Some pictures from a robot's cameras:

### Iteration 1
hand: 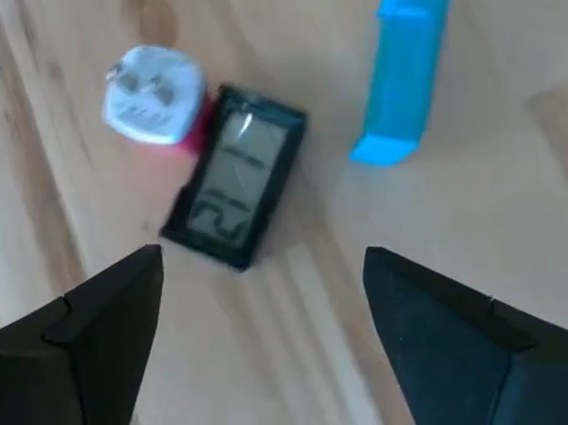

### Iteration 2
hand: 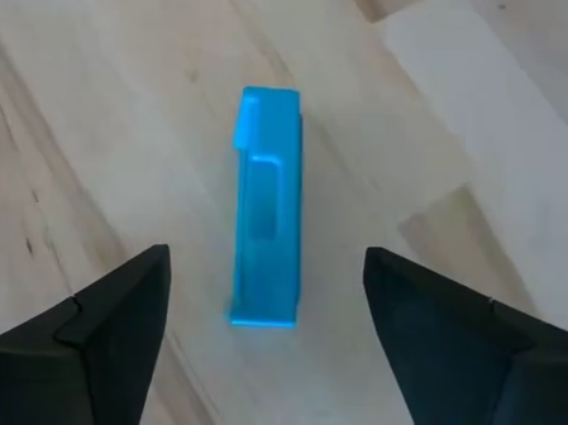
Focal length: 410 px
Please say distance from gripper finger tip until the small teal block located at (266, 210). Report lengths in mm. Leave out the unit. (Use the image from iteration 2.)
18
